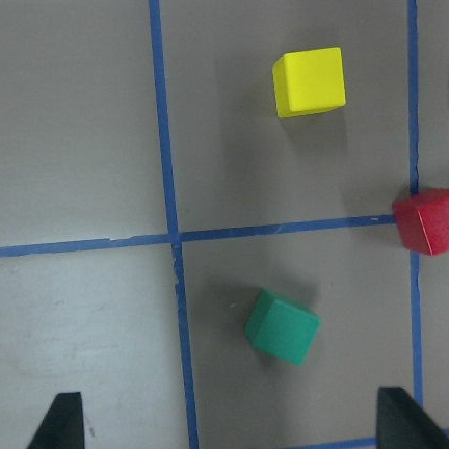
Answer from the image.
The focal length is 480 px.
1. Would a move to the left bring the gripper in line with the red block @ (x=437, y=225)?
no
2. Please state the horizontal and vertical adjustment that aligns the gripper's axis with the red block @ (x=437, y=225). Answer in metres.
right: 0.209, up: 0.028
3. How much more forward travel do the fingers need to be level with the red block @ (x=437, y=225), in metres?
0.281
